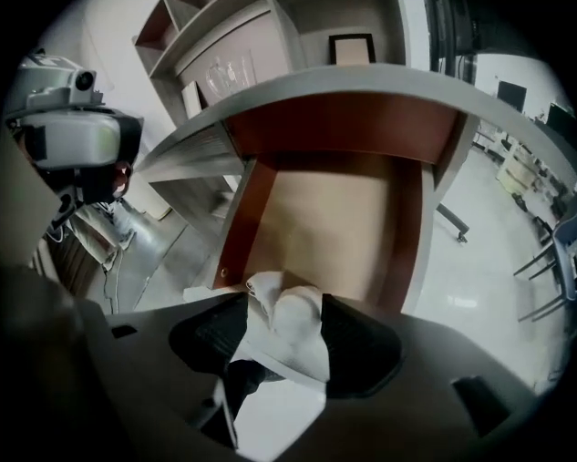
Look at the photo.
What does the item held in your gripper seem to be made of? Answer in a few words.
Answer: Soft white cloth or tissue
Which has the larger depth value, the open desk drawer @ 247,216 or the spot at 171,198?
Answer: spot at 171,198
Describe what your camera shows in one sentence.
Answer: A gripper holds a crumpled white cloth-like item in front of an open, empty-looking drawer beneath a grey desktop with shelves, with part of a robot arm at the left and chairs in the room at the right.
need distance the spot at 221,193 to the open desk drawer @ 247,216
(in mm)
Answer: 743
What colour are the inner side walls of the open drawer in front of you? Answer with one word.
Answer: Brown
